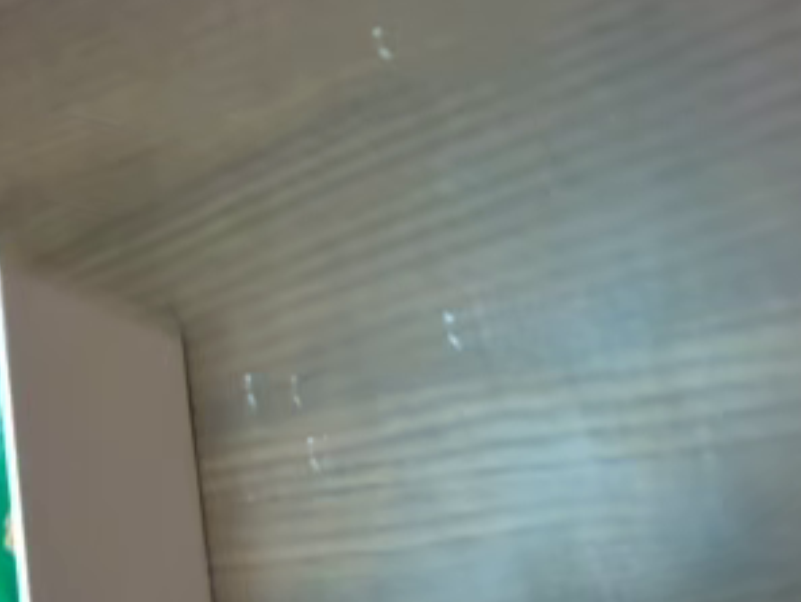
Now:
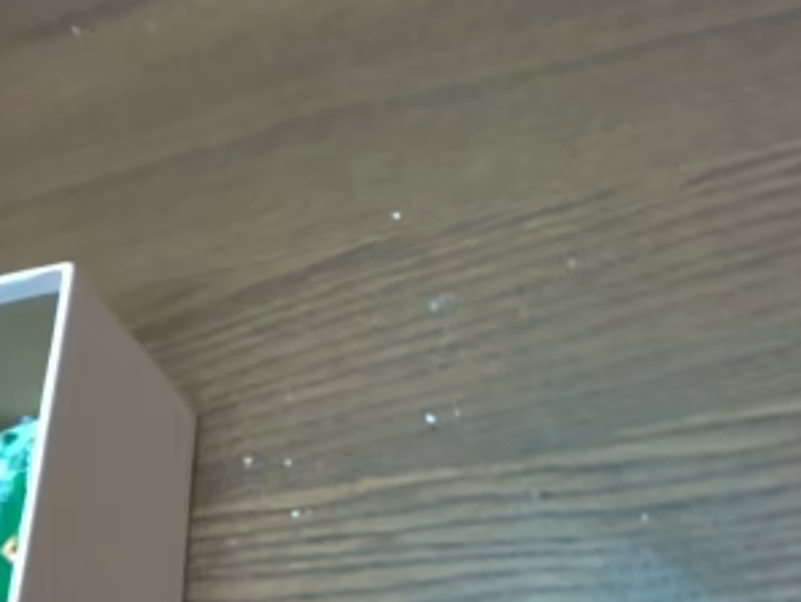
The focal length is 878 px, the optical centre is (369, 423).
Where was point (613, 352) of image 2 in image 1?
[661, 221]
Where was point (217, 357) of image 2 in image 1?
[188, 251]
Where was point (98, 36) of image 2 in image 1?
out of view
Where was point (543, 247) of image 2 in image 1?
[566, 73]
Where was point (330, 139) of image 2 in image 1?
out of view
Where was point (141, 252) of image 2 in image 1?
[69, 107]
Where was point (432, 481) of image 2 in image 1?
[459, 399]
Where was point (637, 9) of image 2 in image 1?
out of view
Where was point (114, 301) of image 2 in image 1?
[52, 179]
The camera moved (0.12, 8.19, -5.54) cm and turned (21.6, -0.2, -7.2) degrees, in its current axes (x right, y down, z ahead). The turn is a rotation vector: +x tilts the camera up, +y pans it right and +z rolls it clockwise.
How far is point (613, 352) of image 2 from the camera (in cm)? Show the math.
In image 1: (661, 221)
Lens distortion: small
With the camera's turn undone = (661, 221) rotated by (-21.6, 0.2, 7.2) degrees = (664, 594)
Shift in y = 594 - 352 = 242 px
Pixels from centre = 594 - 423 = 171 px
Depth = (focal length * move down - pixels from centre * move ahead) / shift = (878 * 8.19 - 171 * (-5.54)) / 242 = (7190.82 - (-947.34)) / 242 = 8138.16 / 242 = 33.6 cm
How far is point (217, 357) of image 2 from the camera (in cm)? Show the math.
In image 1: (188, 251)
Lens distortion: small
With the camera's turn undone = (188, 251) rotated by (-21.6, 0.2, 7.2) degrees = (194, 564)
Shift in y = 564 - 357 = 207 px
Pixels from centre = 564 - 423 = 141 px
Depth = (focal length * move down - pixels from centre * move ahead) / shift = (878 * 8.19 - 141 * (-5.54)) / 207 = (7190.82 - (-781.14)) / 207 = 7971.96 / 207 = 38.5 cm
